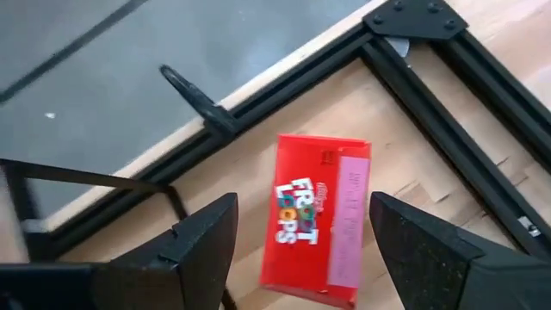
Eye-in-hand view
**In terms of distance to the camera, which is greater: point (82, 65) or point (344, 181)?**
point (82, 65)

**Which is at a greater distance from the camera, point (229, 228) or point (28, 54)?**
point (28, 54)

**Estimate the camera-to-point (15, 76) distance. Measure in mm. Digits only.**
1380

